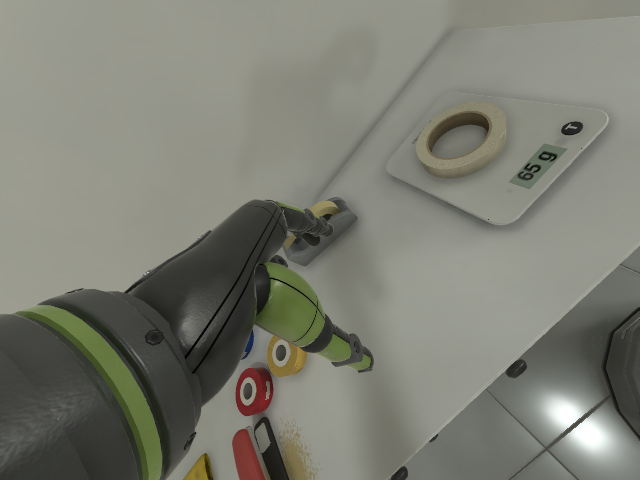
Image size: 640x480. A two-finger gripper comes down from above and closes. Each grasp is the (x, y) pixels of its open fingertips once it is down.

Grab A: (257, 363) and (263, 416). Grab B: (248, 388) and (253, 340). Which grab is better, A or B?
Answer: A

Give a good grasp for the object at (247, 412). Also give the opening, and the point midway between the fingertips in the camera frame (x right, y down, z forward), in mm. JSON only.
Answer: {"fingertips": [[257, 362], [257, 419]], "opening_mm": 90, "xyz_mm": [-118, 281, 430]}

